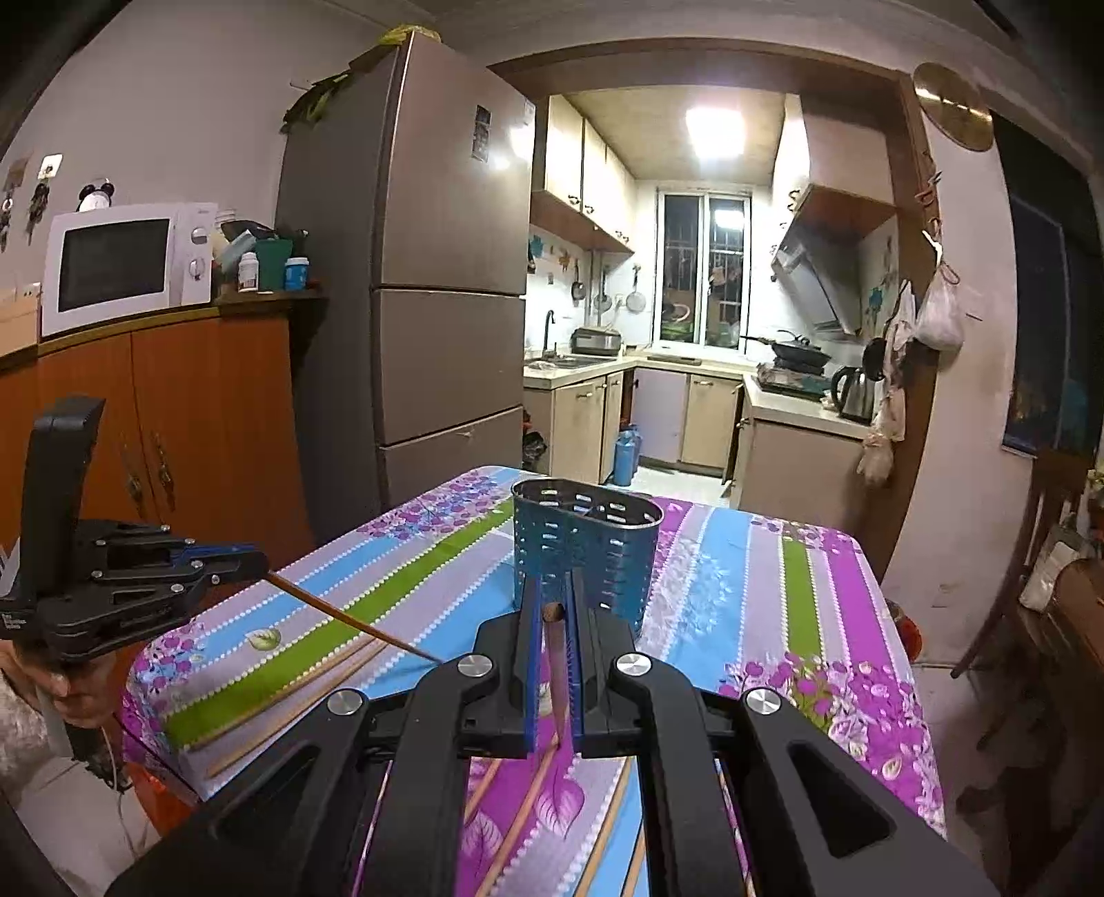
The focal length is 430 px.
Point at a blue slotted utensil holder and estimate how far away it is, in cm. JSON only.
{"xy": [569, 524], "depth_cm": 38.1}
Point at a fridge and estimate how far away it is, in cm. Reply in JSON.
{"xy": [404, 188], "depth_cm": 73.4}
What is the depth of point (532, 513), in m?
0.40
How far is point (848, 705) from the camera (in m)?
0.28
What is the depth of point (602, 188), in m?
2.21
